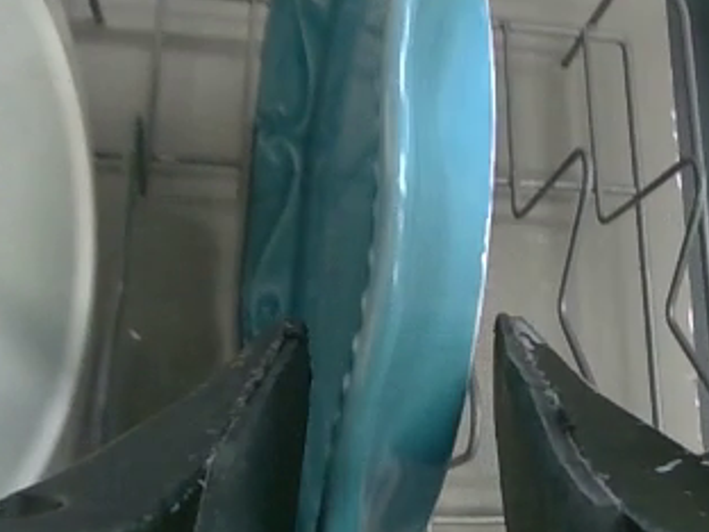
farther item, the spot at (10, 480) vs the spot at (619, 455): the spot at (10, 480)
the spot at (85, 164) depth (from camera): 228 mm
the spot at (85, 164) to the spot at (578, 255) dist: 174 mm
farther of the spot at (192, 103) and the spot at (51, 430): the spot at (192, 103)
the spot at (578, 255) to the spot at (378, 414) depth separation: 204 mm
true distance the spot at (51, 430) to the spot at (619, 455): 144 mm
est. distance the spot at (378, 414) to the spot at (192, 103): 222 mm
